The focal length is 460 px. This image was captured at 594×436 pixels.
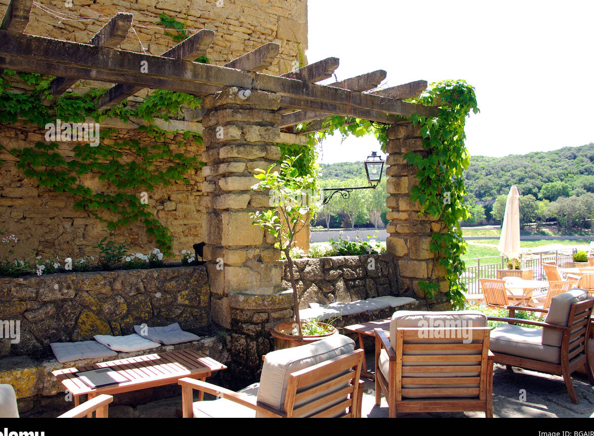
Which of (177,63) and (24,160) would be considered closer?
(177,63)

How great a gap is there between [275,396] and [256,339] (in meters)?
1.81

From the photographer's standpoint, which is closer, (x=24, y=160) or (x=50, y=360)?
(x=50, y=360)

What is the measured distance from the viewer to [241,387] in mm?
4004

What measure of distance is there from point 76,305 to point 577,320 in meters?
4.15

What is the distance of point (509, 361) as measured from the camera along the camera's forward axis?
399cm

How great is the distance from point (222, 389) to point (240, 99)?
255cm

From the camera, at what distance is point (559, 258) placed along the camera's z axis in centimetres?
1137

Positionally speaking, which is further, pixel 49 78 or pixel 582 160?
pixel 582 160

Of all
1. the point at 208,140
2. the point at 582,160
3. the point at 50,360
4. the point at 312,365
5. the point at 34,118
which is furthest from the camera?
the point at 582,160

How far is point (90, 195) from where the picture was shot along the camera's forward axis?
21.5 ft

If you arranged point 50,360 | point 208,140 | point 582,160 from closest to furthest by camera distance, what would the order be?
point 50,360, point 208,140, point 582,160

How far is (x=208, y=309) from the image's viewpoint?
4.46 metres

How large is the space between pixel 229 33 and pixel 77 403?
6390 mm

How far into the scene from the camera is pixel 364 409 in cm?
359

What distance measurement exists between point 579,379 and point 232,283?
328 centimetres

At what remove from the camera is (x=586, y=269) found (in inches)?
304

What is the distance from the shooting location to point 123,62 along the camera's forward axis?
3.57 meters

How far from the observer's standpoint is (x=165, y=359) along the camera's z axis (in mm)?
3379

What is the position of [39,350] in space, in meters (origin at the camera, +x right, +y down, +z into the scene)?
(-1.98, 1.02, 3.55)

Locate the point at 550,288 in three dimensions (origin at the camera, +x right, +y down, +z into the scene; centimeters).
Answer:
(363, 100, 664)

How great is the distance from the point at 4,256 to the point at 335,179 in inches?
1160

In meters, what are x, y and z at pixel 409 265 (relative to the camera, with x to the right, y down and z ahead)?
(1.43, 0.61, 5.89)
